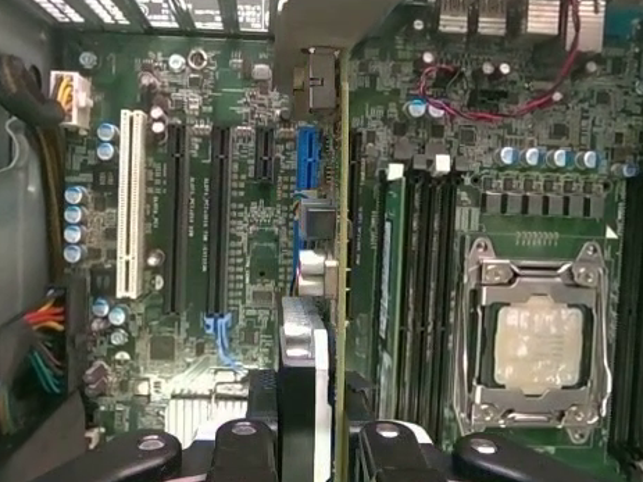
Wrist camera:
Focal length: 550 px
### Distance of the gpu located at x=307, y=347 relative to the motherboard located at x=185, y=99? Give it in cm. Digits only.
17

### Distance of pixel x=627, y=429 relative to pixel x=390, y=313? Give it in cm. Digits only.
14

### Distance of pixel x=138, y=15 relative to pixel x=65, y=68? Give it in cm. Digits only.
5

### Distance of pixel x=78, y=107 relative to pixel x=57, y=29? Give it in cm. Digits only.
4

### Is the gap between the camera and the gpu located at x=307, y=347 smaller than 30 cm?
Yes

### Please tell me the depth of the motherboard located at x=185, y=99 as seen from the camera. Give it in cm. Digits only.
25

